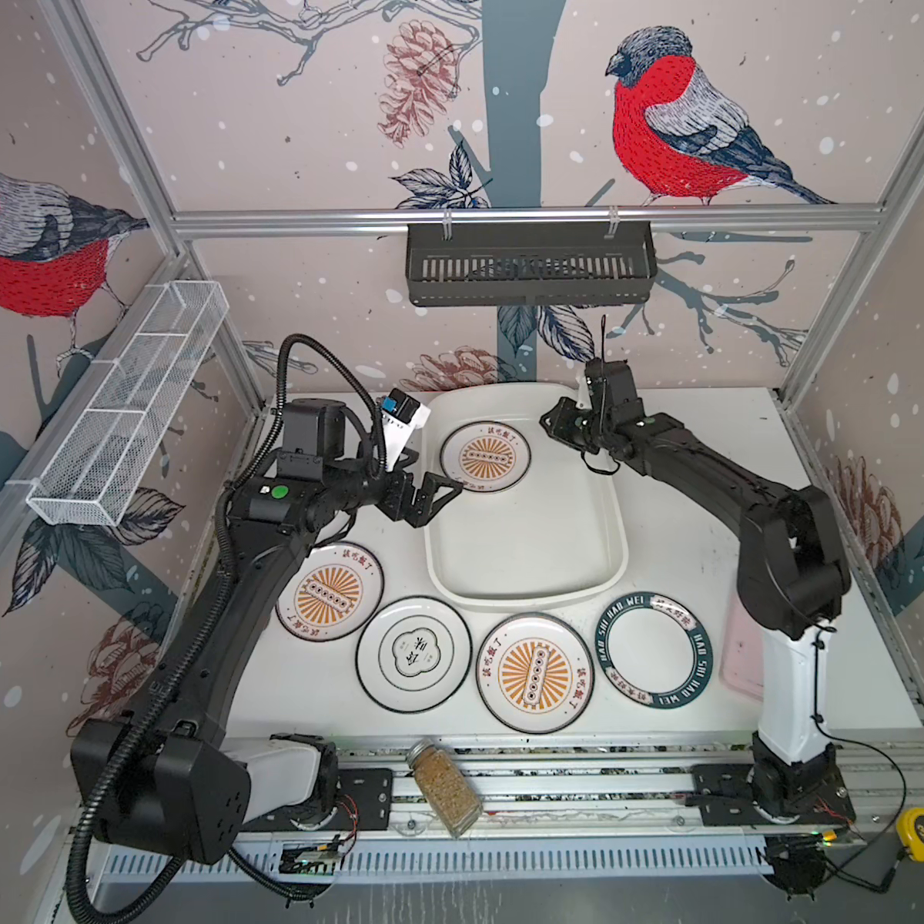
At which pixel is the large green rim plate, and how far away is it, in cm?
(654, 648), 87.3 cm
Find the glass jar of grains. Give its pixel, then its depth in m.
(456, 799), 0.705 m
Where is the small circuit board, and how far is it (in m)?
(296, 861), 0.720 m
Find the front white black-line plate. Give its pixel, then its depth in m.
(414, 654), 0.873 m
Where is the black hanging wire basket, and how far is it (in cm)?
(447, 263), 95.6 cm
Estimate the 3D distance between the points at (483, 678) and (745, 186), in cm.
90.2
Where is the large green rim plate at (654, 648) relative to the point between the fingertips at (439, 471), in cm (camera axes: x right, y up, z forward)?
32.5, -28.2, 11.4
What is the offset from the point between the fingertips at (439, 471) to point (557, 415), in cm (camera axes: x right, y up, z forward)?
17.2, 8.2, 10.8
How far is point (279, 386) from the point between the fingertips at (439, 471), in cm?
25.0
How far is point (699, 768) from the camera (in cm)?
76.3
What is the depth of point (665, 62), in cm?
80.1
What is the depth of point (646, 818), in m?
0.737
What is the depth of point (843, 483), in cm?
109.1
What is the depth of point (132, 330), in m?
0.832
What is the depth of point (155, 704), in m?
0.405
